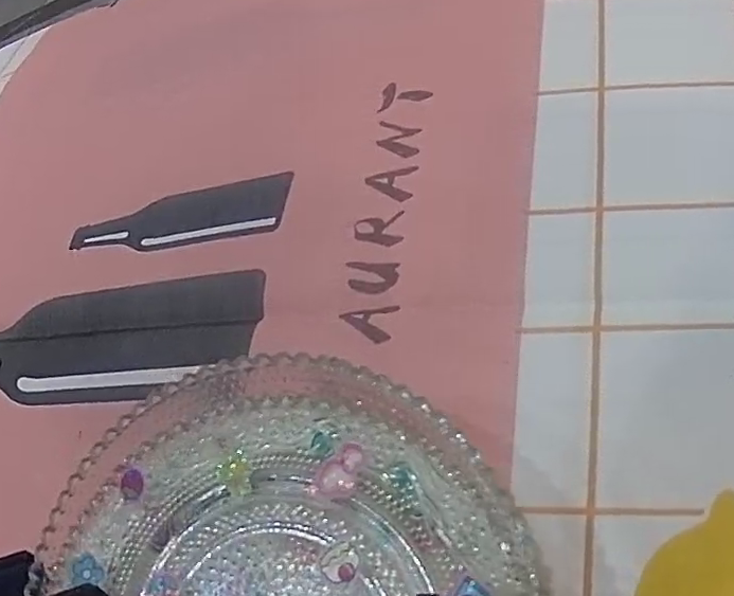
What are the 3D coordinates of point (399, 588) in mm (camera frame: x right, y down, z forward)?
(6, 61, 160)

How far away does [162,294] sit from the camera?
275 mm

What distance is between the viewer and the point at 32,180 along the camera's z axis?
34.9 cm

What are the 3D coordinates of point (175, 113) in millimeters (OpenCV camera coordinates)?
(-82, -79, 324)

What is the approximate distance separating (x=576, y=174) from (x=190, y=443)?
5.32 inches

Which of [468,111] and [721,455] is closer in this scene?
[721,455]

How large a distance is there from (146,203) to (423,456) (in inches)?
7.18

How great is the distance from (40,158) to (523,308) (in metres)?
0.254

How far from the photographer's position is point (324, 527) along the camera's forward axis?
0.171 meters

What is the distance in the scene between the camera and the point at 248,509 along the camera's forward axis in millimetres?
179

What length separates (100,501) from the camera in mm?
187

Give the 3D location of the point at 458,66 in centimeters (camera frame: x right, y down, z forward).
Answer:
(3.0, -8.3, 27.2)

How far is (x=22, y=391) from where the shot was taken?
0.933 ft

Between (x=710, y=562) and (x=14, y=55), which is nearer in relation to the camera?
(x=710, y=562)

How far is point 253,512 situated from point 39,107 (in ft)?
0.955

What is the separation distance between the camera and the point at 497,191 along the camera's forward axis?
0.239 m

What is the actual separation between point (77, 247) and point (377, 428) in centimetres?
18.9

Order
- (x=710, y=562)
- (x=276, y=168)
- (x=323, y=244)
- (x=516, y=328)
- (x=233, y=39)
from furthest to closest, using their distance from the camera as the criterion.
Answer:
(x=233, y=39), (x=276, y=168), (x=323, y=244), (x=516, y=328), (x=710, y=562)

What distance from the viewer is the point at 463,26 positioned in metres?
0.282

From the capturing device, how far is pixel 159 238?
0.948 ft

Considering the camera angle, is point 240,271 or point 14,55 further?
point 14,55

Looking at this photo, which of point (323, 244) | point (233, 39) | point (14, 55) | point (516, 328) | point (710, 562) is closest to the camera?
point (710, 562)

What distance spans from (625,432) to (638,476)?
1.2 cm
